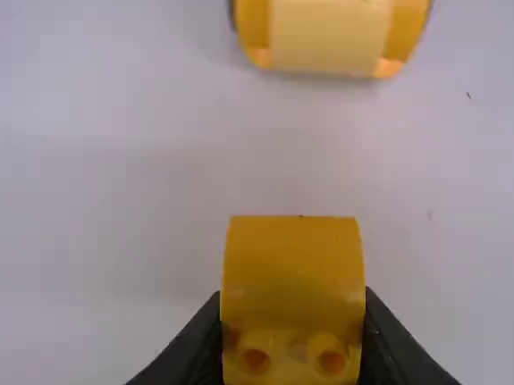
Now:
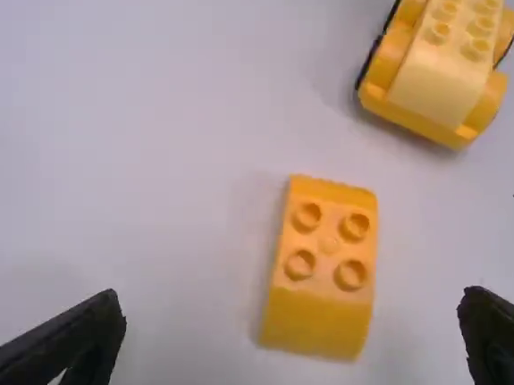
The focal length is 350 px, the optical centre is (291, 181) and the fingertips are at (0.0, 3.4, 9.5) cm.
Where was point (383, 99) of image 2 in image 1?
[271, 55]
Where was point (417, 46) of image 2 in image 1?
out of view
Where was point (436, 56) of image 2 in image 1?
[313, 1]
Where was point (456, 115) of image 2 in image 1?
[369, 54]
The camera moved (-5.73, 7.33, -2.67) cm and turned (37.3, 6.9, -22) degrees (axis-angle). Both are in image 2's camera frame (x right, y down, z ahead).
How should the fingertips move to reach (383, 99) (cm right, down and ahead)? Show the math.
Same point in image 1: (271, 55)
Lens distortion: small
Without the rotation = (271, 55) rotated by (-37.3, -6.9, 22) degrees = (233, 279)
Disparity in y = 279 − 99 = 180 px
Pixels from centre = 279 − 181 = 98 px
Depth = (focal length × move down − pixels from centre × move ahead) ÷ disparity = (350 × 7.33 − 98 × (-2.67)) ÷ 180 = (2565.5 − (-261.66)) ÷ 180 = 2827.16 ÷ 180 = 15.7 cm
Right of the camera = (x − centre x) × depth ÷ focal length = (383 − 291) × 15.7 ÷ 350 = 4.1 cm
Down from the camera = (y − centre y) × depth ÷ focal length = (99 − 181) × 15.7 ÷ 350 = -3.7 cm
From the fingertips = (right, down, depth) − fingertips = (4.1, -3.7, 15.7) − (0.0, 3.4, 9.5) = (4.1, -7.1, 6.2) cm
Is that point where the fingertips would close? no
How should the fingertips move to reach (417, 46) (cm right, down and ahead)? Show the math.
Same point in image 1: out of view, so can't triangulate
Depth ≈ 13.8 cm
Right of the camera = (x − centre x) × depth ÷ focal length = (417 − 291) × 13.8 ÷ 350 = 5.0 cm
Down from the camera = (y − centre y) × depth ÷ focal length = (46 − 181) × 13.8 ÷ 350 = -5.3 cm
From the fingertips = (right, down, depth) − fingertips = (5.0, -5.3, 13.8) − (0.0, 3.4, 9.5) = (5.0, -8.7, 4.3) cm
Is that point where the fingertips would close? no
